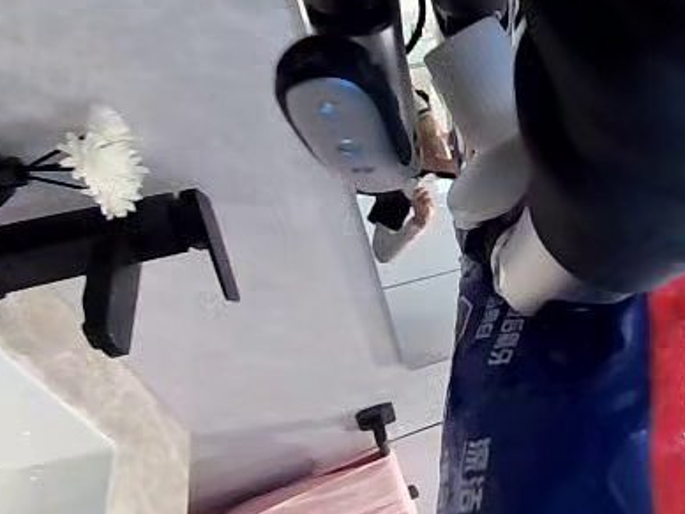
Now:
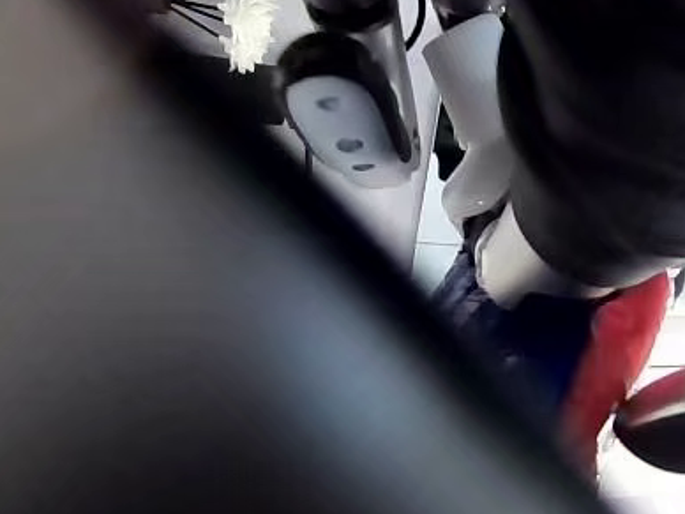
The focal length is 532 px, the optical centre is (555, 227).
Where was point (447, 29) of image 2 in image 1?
on the gripper
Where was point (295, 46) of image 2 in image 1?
on the gripper
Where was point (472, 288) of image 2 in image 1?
on the gripper
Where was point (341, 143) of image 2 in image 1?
on the gripper
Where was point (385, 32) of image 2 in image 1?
on the gripper
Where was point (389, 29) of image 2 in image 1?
on the gripper
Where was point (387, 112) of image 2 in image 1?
on the gripper
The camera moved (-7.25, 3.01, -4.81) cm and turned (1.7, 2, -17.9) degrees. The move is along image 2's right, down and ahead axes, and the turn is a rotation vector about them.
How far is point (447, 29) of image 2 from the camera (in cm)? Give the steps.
In image 1: it moves with the camera, so can't triangulate
Depth ≈ 11.7 cm
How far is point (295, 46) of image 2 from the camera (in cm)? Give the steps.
In image 1: it moves with the camera, so can't triangulate
Depth ≈ 10.2 cm
